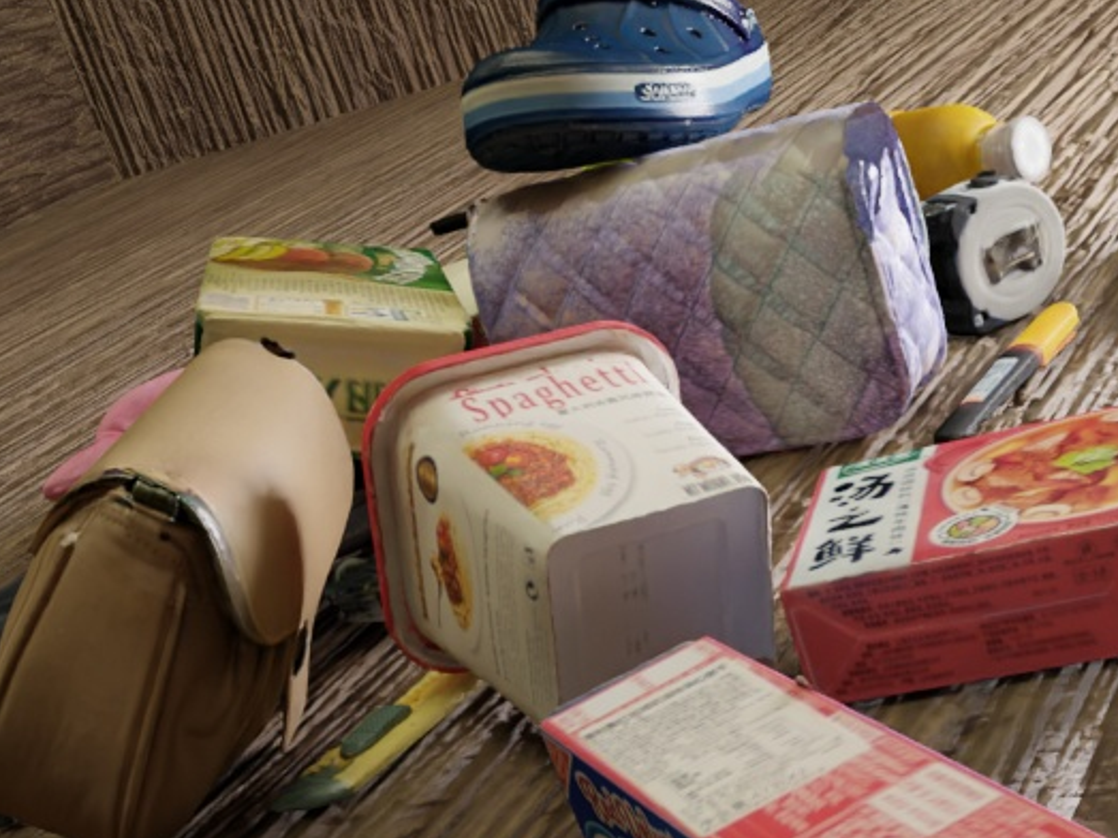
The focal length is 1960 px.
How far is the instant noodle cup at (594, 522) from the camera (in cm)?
64.5
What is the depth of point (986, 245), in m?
0.883
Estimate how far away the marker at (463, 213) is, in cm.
98.2
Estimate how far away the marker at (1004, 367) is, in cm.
80.6
